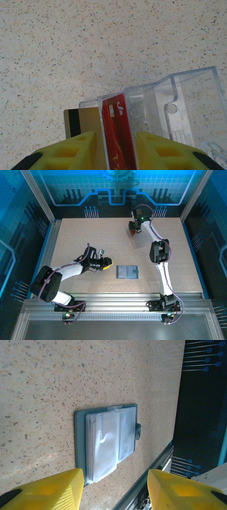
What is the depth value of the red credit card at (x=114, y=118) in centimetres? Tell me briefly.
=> 11.7 cm or so.
